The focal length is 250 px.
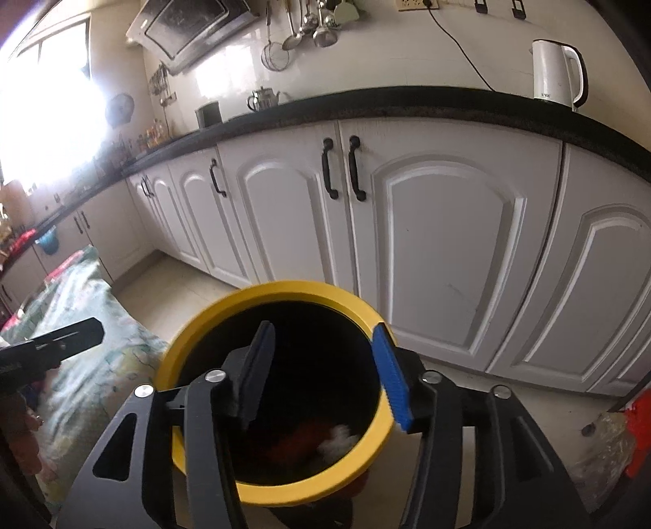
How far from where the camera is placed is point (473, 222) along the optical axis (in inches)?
14.75

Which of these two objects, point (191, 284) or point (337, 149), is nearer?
point (337, 149)

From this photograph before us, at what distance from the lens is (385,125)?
36.2cm

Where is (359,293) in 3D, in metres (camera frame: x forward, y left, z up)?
(0.645, -0.092, -0.067)

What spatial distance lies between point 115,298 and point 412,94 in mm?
579

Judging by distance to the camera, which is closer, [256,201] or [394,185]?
[394,185]

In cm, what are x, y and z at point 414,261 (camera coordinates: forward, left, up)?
(49.3, -18.7, 1.1)

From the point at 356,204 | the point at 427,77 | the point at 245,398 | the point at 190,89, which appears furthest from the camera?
the point at 190,89

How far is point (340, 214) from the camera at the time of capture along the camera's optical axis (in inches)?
20.89

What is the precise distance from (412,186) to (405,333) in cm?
39.8

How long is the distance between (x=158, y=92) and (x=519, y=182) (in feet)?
7.98

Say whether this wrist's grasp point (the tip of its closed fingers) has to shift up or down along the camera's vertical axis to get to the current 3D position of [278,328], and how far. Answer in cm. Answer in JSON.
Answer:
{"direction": "down", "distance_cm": 5.3}

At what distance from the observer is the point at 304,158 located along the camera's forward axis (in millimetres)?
491

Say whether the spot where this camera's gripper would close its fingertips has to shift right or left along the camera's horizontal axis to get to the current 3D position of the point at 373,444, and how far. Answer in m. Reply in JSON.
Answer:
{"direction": "right", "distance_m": 0.038}

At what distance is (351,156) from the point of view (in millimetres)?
413

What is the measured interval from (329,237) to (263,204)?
0.688 ft

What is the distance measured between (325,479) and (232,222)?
2.546 ft

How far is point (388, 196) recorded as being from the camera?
0.44m

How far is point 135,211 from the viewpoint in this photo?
1350 millimetres

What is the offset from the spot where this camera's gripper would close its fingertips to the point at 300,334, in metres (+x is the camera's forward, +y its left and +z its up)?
(0.227, 0.035, -0.062)

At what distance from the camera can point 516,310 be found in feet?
1.33

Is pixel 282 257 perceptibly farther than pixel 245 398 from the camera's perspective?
Yes

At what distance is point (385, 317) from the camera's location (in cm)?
64.2

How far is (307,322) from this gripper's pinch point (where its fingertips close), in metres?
0.22

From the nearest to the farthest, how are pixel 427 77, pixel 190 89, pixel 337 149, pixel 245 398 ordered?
pixel 245 398 < pixel 337 149 < pixel 427 77 < pixel 190 89

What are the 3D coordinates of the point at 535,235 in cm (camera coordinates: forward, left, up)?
(31.1, -36.3, 5.4)

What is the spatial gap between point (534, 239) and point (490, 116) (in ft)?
0.72
